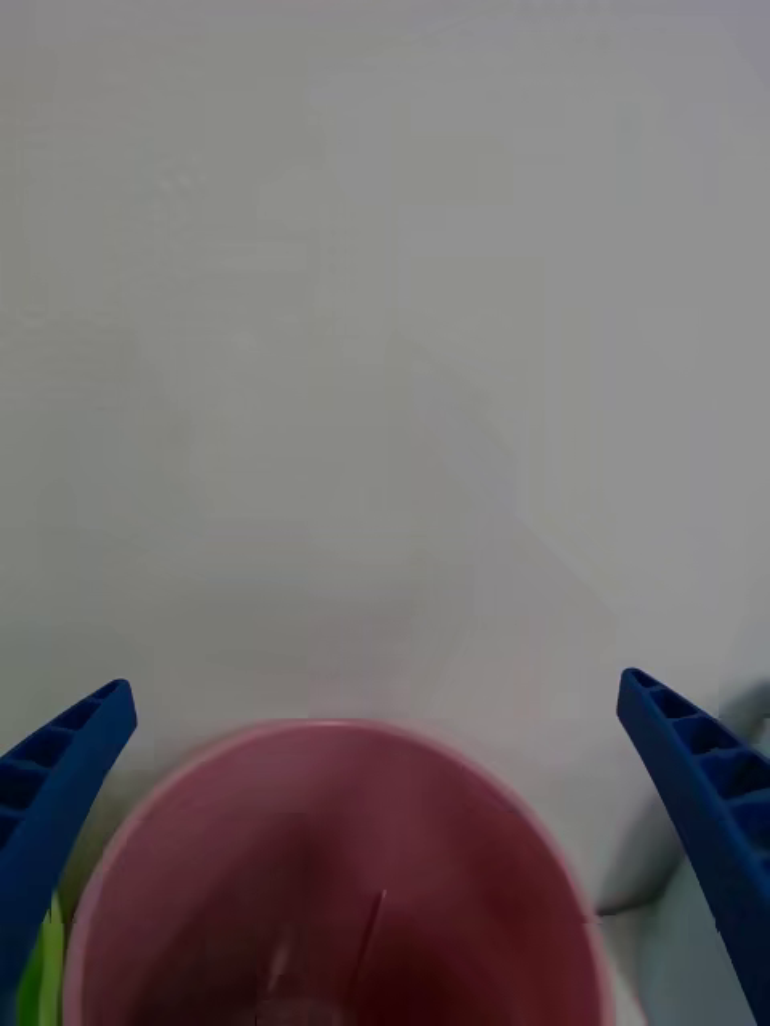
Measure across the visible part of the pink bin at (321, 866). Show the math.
True span ≈ 16.0 cm
Opposite edges: (95, 873), (567, 873)
Apparent span = 567 − 95 = 472 px
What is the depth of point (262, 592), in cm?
23.3
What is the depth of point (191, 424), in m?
0.196
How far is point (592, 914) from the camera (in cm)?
20.8
